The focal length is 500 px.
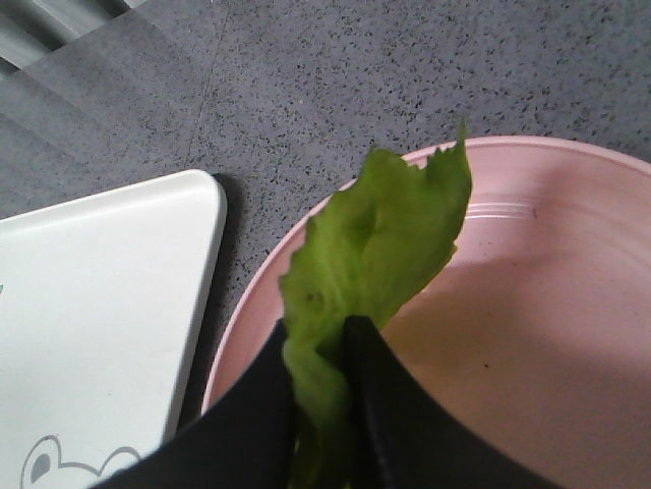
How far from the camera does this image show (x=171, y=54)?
0.429 m

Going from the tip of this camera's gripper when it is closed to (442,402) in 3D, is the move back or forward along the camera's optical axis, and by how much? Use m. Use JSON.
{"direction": "forward", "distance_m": 0.057}

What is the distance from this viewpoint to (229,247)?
0.918 ft

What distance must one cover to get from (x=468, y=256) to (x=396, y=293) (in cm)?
7.9

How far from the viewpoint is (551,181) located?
17.5cm

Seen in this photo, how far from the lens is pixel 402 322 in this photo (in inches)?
7.76

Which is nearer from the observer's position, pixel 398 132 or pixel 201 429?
pixel 201 429

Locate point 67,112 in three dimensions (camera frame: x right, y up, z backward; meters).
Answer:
(-0.253, 0.115, -0.499)

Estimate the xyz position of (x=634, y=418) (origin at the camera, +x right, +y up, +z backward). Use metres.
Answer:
(0.089, -0.055, -0.146)

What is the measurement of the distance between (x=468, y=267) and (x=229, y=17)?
308 mm

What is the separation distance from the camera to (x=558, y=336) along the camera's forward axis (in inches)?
6.53

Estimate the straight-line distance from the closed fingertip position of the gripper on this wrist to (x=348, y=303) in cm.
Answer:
2.0

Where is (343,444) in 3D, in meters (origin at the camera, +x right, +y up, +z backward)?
(0.003, -0.038, -0.090)

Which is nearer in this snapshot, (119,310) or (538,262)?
(538,262)

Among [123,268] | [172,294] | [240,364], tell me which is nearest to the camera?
[240,364]

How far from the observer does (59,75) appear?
56.0cm

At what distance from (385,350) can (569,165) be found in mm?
110

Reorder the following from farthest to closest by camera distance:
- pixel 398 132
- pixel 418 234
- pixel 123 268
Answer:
pixel 123 268 → pixel 398 132 → pixel 418 234

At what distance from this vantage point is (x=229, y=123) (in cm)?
33.5

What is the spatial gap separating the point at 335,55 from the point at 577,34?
0.136 meters

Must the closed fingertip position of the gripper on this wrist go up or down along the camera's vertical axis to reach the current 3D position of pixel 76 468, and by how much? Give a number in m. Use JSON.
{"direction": "down", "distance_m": 0.095}

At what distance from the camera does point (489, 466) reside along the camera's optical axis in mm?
63

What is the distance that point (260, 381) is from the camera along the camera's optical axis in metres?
0.086

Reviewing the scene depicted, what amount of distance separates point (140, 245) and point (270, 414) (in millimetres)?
266

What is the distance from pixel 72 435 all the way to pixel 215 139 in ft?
0.635

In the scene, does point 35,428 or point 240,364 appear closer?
point 240,364

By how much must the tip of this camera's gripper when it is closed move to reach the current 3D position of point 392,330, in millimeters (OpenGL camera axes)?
(26, -10, -78)
